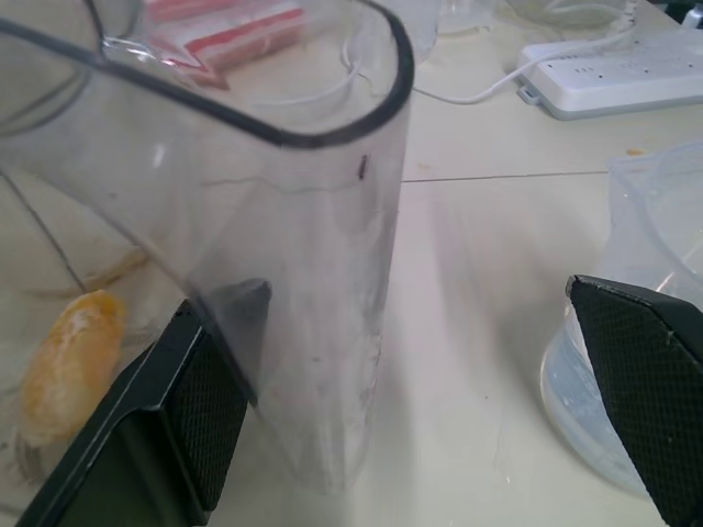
the yellow-orange segment at pixel (60, 351) vs the spot at (615, 369) nearer	the spot at (615, 369)
viewer distance to the spot at (494, 402)	194 millimetres
the yellow-orange segment at pixel (60, 351) distance from the spot at (467, 111)	329 millimetres
camera range to the spot at (90, 354)	165 millimetres
camera depth of the spot at (467, 111)	360 millimetres
closer to camera (the spot at (58, 404) vs the spot at (666, 370))	the spot at (666, 370)
camera depth of the spot at (524, 466)	175 millimetres
